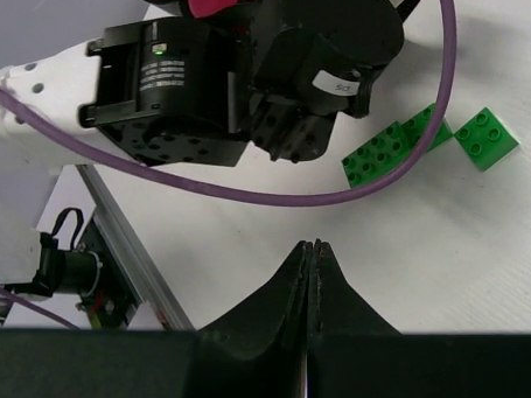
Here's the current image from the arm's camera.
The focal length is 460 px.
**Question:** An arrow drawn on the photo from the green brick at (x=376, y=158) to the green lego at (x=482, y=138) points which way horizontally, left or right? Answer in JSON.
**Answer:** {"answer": "right"}

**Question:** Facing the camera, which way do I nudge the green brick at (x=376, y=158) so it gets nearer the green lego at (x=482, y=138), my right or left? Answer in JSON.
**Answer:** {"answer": "left"}

